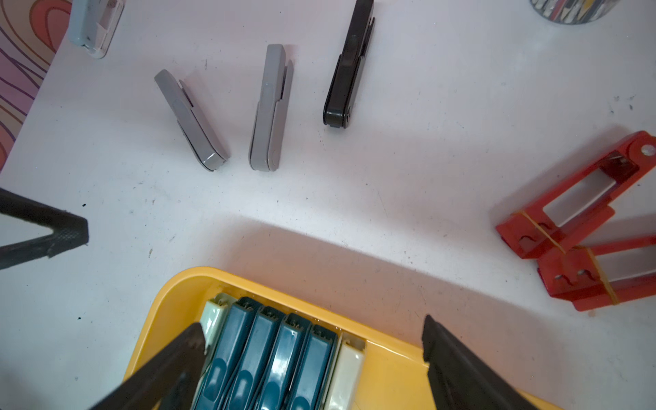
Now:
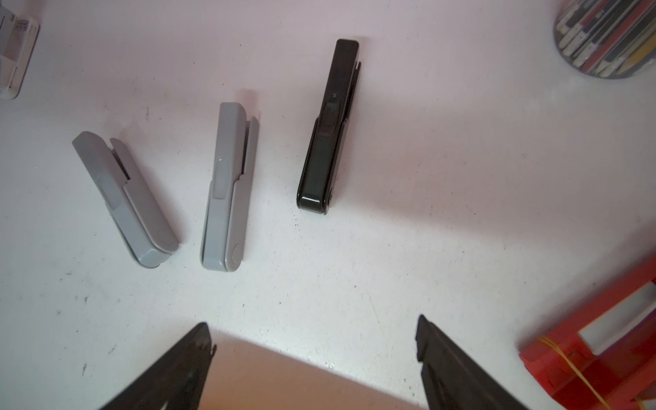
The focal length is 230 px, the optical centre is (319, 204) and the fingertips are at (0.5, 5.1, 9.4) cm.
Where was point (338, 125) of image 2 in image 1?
[356, 59]
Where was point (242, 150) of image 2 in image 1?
[281, 83]
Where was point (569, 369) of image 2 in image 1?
[535, 234]
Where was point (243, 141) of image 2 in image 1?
[282, 77]
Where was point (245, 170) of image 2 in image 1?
[283, 97]
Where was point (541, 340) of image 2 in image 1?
[514, 213]
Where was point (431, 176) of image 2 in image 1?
[429, 101]
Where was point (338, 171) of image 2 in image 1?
[356, 95]
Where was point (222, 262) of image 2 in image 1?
[266, 161]
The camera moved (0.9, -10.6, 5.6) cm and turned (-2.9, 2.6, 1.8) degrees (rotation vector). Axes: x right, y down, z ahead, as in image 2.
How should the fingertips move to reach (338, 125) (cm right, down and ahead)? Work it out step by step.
In image 1: (356, 59)
Lens distortion: small, but non-square pixels can throw off triangulation
Depth by eye ≈ 19.8 cm
Right of the camera ≈ 1.6 cm
Down from the camera ≈ -6.3 cm
Offset = (right, down, depth) - fingertips = (1.6, -6.3, 19.8) - (0.5, 5.1, 9.4) = (1.1, -11.4, 10.4) cm
If I closed now, would that point be between the fingertips? no
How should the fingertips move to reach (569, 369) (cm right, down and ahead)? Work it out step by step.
In image 1: (535, 234)
Lens distortion: small
With the camera's turn undone = (535, 234) rotated by (2.9, -2.6, -1.8) degrees = (516, 215)
Disparity in y = 215 - 369 = -154 px
Pixels from centre = 215 - 204 = 11 px
Depth = (focal length * move down - pixels from centre * move ahead) / disparity = (230 * (-10.6) - 11 * 5.6) / (-154) = (-2438 - 61.6) / (-154) = -2499.6 / (-154) = 16.2 cm
Right of the camera ≈ 17.6 cm
Down from the camera ≈ 10.8 cm
Offset = (right, down, depth) - fingertips = (17.6, 10.8, 16.2) - (0.5, 5.1, 9.4) = (17.1, 5.7, 6.8) cm
If I closed now, would that point be between the fingertips? no
